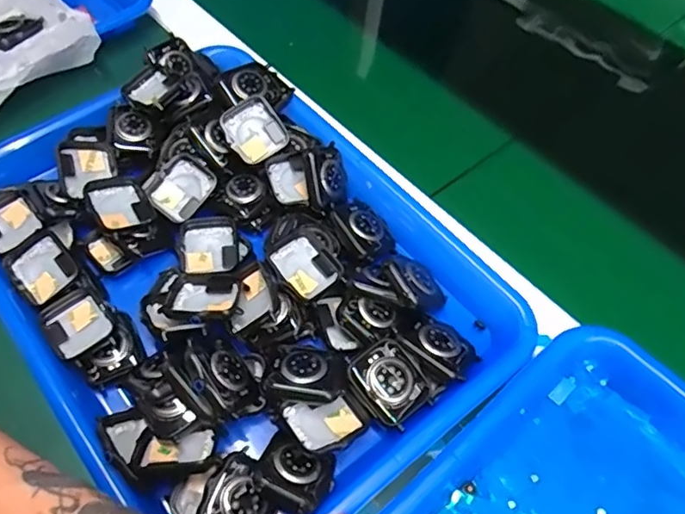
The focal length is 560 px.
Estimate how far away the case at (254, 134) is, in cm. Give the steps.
Endpoints: (238, 104), (270, 157)
Real size ≈ 4.3 cm
Apparent size = √((270 − 238)² + (157 − 104)²) = 62 px
Distance = focal length × real size ÷ apparent size = 560 × 4.3 ÷ 62 = 38.8 cm
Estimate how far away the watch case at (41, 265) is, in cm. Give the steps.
Endpoints: (9, 278), (72, 232)
Real size ≈ 4.8 cm
Apparent size = √((72 − 9)² + (278 − 232)²) = 78 px
Distance = focal length × real size ÷ apparent size = 560 × 4.8 ÷ 78 = 34.5 cm
